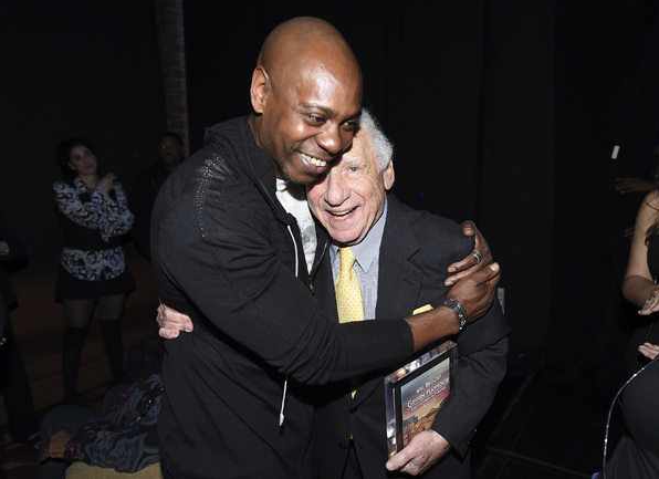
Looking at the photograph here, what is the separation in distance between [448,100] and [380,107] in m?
0.59

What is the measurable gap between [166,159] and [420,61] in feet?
8.19

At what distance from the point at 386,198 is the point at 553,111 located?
2.57 metres

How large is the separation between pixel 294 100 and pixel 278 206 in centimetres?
25

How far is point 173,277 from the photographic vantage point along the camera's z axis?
3.50 ft

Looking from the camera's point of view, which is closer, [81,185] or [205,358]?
[205,358]

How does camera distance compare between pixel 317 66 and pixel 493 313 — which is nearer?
pixel 317 66

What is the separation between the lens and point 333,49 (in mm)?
1040

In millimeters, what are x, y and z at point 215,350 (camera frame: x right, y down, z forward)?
(-294, 284, 1205)

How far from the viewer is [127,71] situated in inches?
196

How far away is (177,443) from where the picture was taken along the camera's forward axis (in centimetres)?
127

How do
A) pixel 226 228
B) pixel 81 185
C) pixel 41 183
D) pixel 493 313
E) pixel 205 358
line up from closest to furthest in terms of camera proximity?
pixel 226 228 → pixel 205 358 → pixel 493 313 → pixel 81 185 → pixel 41 183

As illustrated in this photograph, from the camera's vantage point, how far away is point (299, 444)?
4.33 ft

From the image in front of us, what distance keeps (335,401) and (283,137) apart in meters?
0.85

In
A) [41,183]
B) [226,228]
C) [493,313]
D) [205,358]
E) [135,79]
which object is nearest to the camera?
[226,228]

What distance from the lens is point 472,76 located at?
3.68 metres

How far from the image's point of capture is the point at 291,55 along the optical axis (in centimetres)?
104

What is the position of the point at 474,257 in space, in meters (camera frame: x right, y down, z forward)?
(0.45, 0.05, 1.45)

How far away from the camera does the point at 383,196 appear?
4.98 ft

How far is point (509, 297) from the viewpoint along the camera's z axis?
3.83 metres

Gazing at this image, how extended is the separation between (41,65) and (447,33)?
11.7ft

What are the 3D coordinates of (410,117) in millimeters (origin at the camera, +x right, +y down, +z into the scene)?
(686, -1027, 3958)

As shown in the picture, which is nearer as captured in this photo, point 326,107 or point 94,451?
point 326,107
